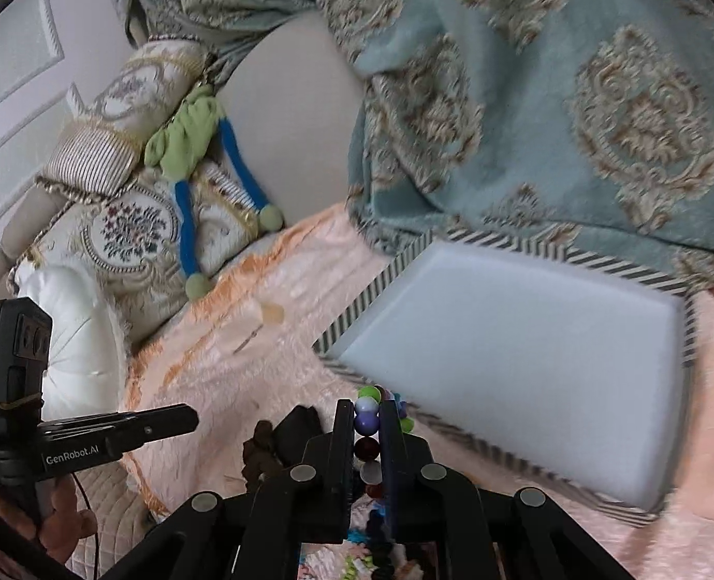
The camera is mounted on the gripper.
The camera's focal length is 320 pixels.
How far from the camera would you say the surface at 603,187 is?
About 11 inches.

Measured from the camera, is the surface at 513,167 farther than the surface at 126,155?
No.

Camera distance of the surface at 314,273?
About 20 inches.

